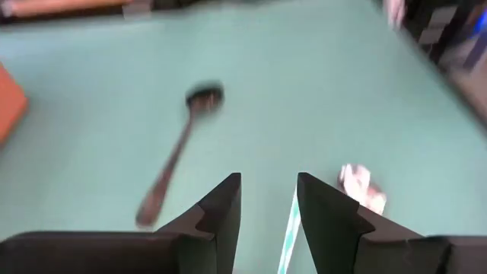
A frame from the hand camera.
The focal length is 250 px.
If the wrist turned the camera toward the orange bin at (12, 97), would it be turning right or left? left
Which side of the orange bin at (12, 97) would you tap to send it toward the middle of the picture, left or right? left
